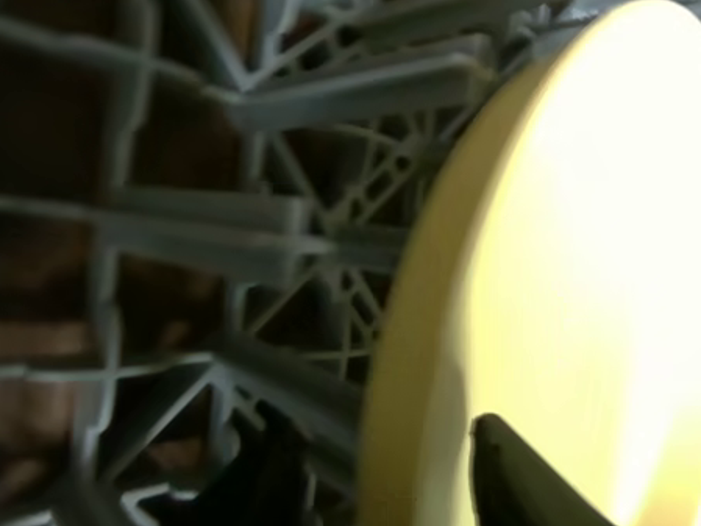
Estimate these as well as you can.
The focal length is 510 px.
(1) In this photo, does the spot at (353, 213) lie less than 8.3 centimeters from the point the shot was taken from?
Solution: No
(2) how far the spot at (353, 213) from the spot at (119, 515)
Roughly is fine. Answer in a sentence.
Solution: I'd say 12 centimeters.
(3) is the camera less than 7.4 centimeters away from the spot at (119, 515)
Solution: No
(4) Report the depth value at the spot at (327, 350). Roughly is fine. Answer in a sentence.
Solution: I'd estimate 18 centimeters.
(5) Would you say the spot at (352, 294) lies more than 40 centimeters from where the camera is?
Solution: No
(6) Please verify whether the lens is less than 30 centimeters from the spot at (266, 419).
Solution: Yes
